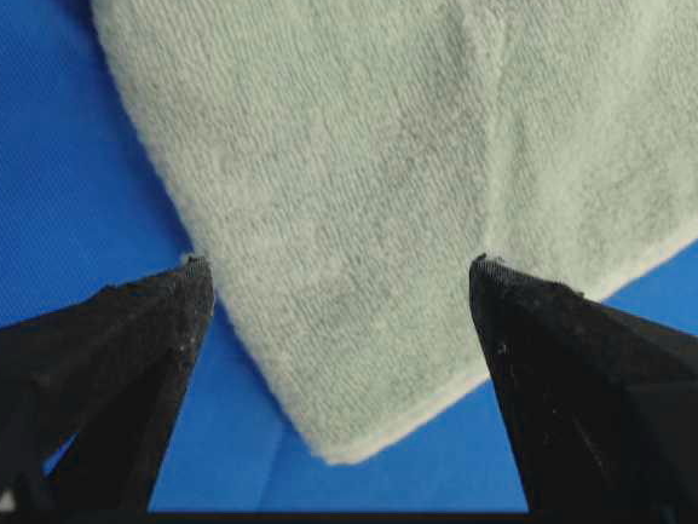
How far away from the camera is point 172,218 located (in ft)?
0.829

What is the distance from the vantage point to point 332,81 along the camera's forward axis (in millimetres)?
249

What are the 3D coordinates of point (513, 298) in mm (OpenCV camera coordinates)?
(29, 6, 135)

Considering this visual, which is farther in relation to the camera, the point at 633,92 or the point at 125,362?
the point at 633,92

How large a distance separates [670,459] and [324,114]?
182 millimetres

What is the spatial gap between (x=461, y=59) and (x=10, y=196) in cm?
15.2

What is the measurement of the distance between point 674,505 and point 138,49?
0.645 feet

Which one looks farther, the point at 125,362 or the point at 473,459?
the point at 473,459

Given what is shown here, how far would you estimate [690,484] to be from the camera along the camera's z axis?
8.7cm

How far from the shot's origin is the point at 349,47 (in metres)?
0.248

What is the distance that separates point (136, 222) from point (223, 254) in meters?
0.030

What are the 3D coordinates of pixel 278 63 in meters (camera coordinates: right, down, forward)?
(-0.022, -0.063, 0.243)

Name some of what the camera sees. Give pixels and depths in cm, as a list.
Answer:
- towel (361,149): 25.6 cm

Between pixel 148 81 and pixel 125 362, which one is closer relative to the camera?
pixel 125 362

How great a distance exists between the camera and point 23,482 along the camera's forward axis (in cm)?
8.9

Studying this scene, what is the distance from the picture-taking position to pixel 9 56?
0.232m

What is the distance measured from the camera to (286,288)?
25.7 cm

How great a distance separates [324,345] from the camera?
264 mm
